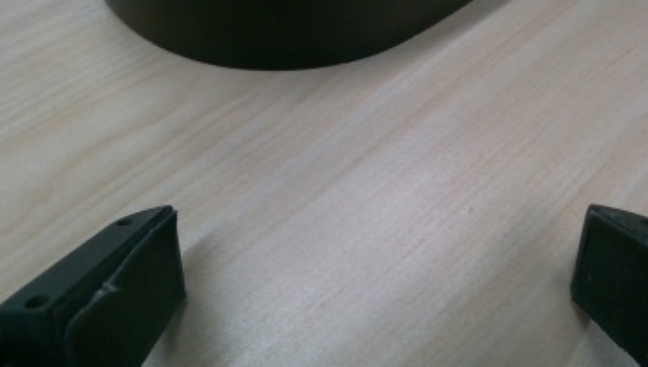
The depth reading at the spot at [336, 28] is 119 mm.
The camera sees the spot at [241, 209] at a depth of 108 mm.
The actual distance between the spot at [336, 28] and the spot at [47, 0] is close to 106 mm.
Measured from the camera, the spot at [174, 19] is 121 mm away.
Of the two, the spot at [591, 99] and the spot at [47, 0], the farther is the spot at [47, 0].
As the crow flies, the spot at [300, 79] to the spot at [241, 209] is 47 mm.
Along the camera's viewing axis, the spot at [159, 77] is 130 mm out.
